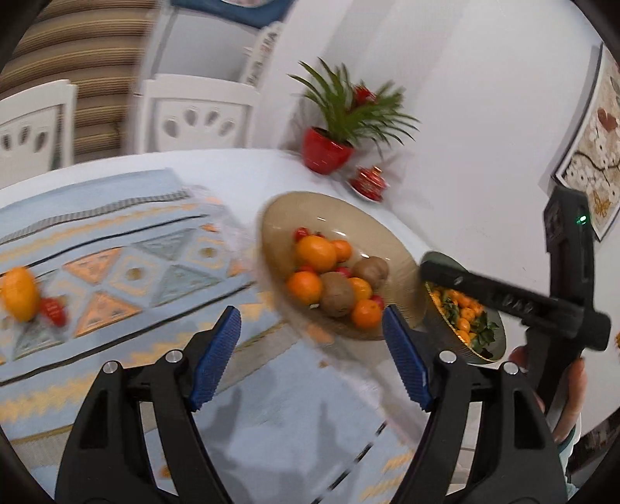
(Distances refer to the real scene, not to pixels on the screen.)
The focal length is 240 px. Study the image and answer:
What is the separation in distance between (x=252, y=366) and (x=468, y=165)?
27.16 inches

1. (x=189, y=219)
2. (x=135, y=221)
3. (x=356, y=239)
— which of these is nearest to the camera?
(x=135, y=221)

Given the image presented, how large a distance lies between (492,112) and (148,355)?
85.0 cm

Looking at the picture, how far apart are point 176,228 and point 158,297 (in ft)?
0.349

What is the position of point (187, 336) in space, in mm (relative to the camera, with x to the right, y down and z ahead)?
(-119, 86, 202)

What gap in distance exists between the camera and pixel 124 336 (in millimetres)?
166

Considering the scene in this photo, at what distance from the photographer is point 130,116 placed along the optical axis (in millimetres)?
718

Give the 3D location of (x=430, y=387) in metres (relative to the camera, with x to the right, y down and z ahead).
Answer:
(0.040, 0.046, 0.062)

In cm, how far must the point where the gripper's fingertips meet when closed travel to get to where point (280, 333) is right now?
13.7

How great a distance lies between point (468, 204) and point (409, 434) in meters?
0.601

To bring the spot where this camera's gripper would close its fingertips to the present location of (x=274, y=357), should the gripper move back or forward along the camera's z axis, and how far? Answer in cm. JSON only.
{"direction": "forward", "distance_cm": 9.6}

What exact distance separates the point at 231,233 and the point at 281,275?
0.093 metres

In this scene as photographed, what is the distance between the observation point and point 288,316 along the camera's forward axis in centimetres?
27.2

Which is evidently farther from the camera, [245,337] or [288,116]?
[288,116]

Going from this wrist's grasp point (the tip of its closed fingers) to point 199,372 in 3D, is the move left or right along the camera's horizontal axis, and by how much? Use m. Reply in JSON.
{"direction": "left", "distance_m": 0.037}

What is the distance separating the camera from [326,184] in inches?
25.78

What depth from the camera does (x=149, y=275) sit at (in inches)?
8.73

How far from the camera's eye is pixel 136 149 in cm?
43.5

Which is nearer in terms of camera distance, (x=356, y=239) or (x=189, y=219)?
(x=189, y=219)

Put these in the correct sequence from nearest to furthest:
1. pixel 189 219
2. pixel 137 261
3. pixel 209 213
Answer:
1. pixel 137 261
2. pixel 189 219
3. pixel 209 213

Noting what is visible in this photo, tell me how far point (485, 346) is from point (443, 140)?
54.7 cm

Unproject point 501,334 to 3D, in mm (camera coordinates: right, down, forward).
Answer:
(396, 176, 352)

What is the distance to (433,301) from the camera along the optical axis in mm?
320

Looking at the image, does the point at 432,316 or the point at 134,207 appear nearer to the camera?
the point at 134,207

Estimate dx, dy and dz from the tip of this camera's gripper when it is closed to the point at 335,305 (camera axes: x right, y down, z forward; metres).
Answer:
(0.032, 0.035, 0.156)

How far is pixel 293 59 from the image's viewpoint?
0.578m

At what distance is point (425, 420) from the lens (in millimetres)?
224
